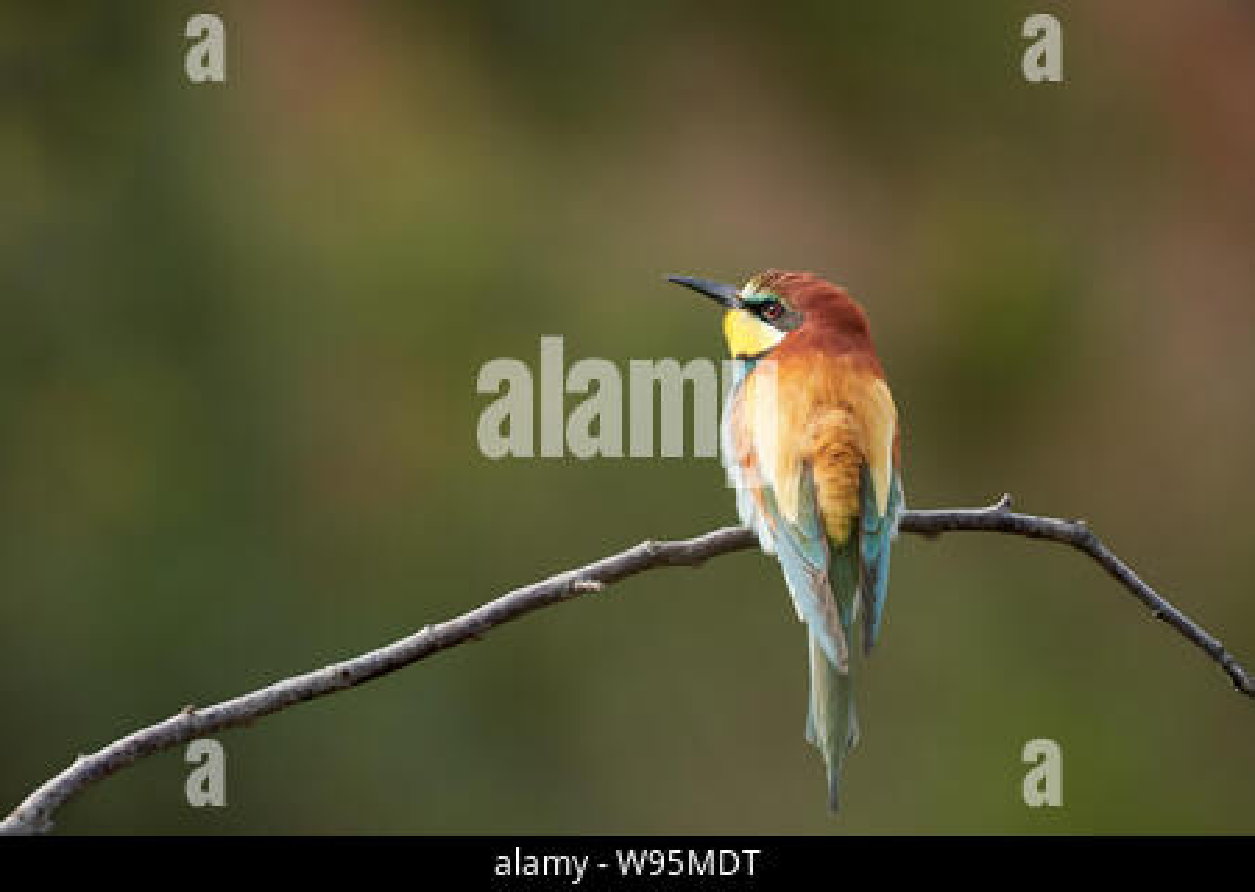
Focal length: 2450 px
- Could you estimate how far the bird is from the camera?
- 102.1 cm.
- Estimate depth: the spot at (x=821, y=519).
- 101.7 cm.
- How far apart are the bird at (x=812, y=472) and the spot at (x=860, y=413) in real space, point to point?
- 3.3 cm.
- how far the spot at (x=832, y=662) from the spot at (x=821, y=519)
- 6.5 cm.
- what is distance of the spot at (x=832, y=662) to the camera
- 98.3 cm.
